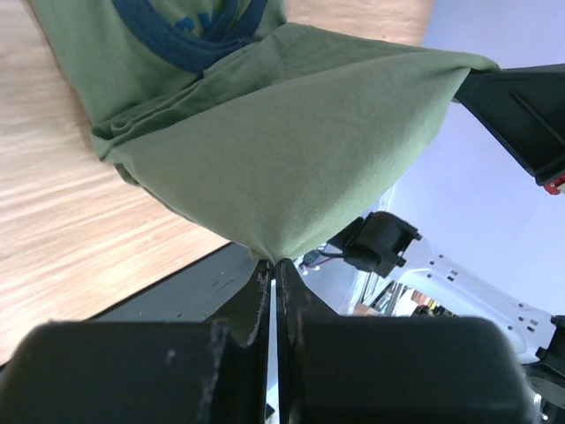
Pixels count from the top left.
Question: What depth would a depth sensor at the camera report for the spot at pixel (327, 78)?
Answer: It's roughly 18.9 cm from the lens.

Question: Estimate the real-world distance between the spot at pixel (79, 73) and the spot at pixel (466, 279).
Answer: Around 47.4 cm, point to point.

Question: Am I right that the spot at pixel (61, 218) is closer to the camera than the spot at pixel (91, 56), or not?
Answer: no

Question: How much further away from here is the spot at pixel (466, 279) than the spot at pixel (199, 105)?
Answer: About 19.2 cm further away.

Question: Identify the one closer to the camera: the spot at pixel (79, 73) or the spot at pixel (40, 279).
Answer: The spot at pixel (79, 73).

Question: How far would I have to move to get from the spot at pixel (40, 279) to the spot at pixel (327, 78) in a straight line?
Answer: About 24.8 cm apart.

